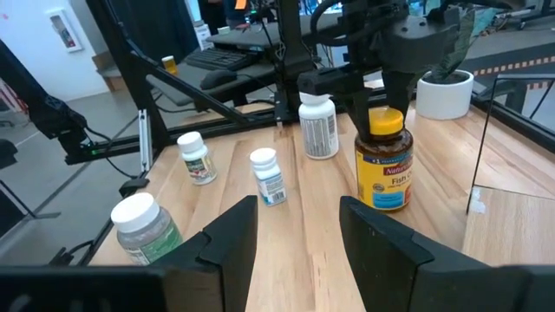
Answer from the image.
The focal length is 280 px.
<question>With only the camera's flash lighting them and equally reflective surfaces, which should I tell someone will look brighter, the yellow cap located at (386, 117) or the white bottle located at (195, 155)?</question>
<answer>the yellow cap</answer>
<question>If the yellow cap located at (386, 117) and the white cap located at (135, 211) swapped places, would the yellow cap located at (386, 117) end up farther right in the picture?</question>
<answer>no</answer>
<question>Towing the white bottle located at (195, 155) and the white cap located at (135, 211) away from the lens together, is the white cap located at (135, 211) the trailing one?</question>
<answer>yes</answer>
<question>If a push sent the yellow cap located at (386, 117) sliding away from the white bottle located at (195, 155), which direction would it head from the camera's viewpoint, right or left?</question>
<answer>right</answer>
